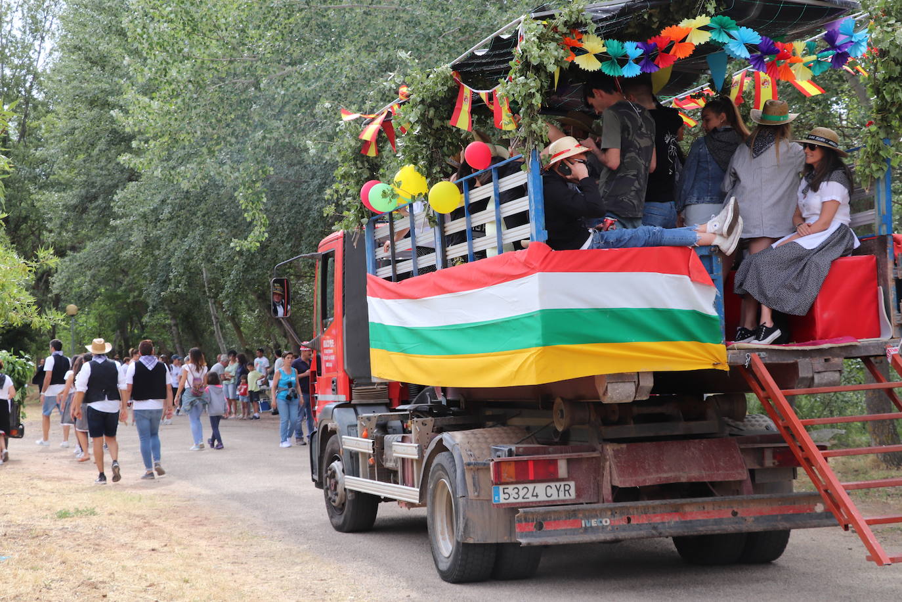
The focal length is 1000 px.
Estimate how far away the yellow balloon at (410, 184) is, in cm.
773.8
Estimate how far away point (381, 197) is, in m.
8.09
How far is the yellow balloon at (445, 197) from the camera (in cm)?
718.0
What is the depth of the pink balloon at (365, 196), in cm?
842.2
